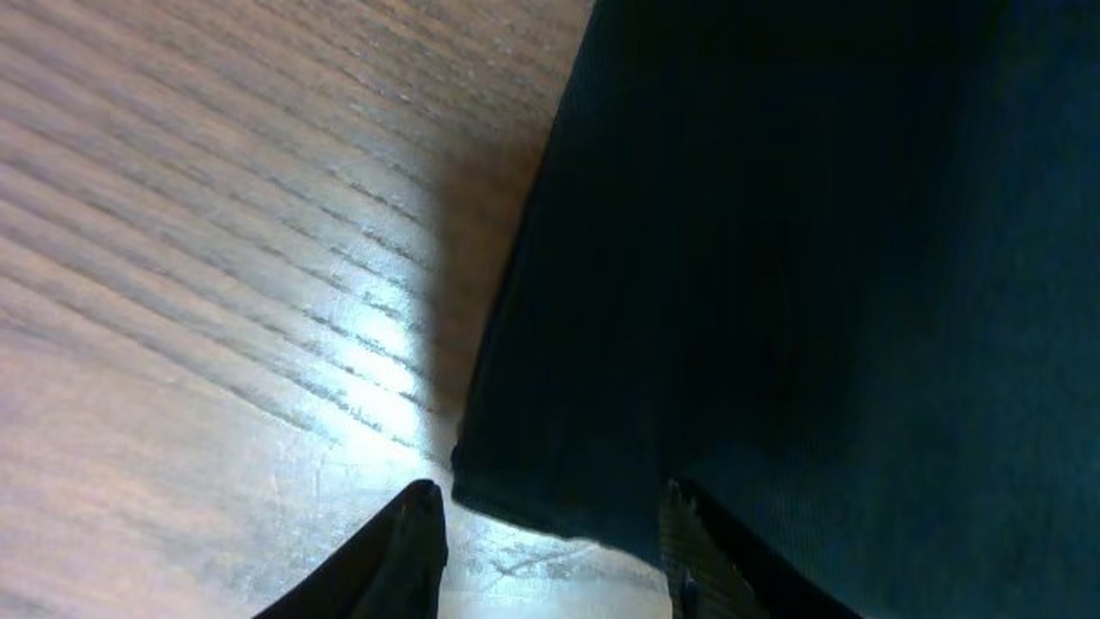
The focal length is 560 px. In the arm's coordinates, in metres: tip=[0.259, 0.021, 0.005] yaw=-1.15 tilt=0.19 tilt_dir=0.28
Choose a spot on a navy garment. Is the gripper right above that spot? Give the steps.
Navy garment: at (796, 320)
Where the gripper would land: (547, 456)
Gap right in the image ≈ 0.046 m
Gap up in the image ≈ 0.029 m
Image right, in the arm's axes = (cos(yaw), sin(yaw)) = (cos(-1.15), sin(-1.15)) = (0.408, -0.913)
Image up, in the arm's axes = (-sin(yaw), cos(yaw)) = (0.913, 0.408)
Move = gap right · image right + gap up · image up = 0.046 · (0.408, -0.913) + 0.029 · (0.913, 0.408) = (0.045, -0.030) m
Target = tip + move = (0.259, 0.021) + (0.045, -0.030) = (0.304, -0.009) m
Length of the move = √(0.045² + (-0.030)²) = 0.054 m
Lined up (within 0.02 m)? 0.054 ≥ 0.02, so no
